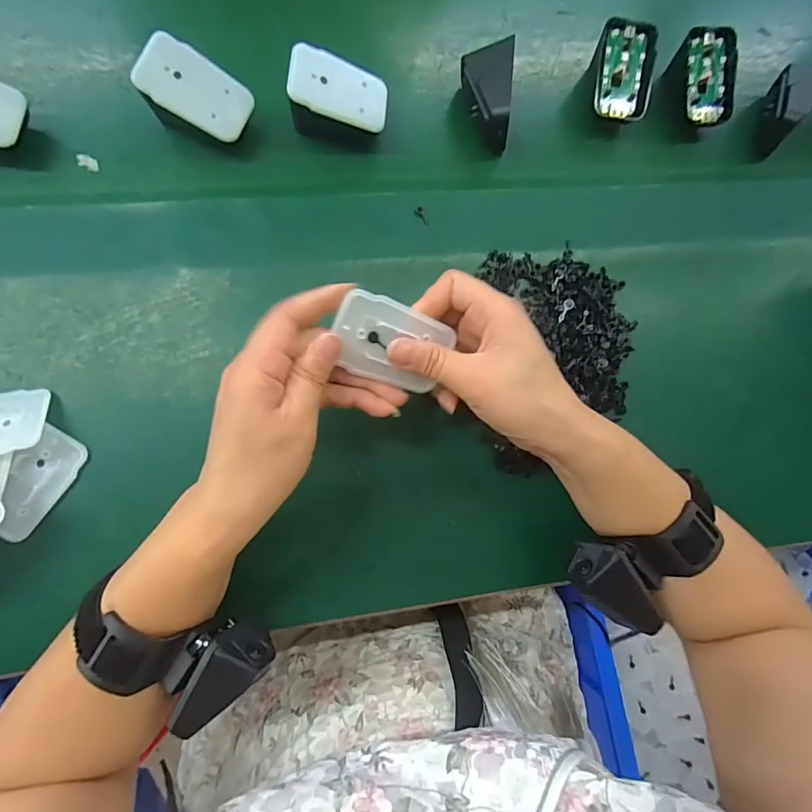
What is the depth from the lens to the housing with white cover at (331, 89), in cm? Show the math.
Edge pixels: (286, 83), (386, 113)
Actual size parallel to the image plane ~ 7.4 cm
Apparent size = sqrt((386 - 286)**2 + (113 - 83)**2) = 104 px
Focal length ~ 460 px
Distance = focal length * actual size / apparent size = 460 * 7.4 / 104 = 32.7 cm
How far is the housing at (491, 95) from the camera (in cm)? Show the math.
Edge pixels: (507, 36), (499, 155)
Actual size parallel to the image plane ~ 9.2 cm
Apparent size = sqrt((507 - 499)**2 + (155 - 36)**2) = 119 px
Distance = focal length * actual size / apparent size = 460 * 9.2 / 119 = 35.6 cm
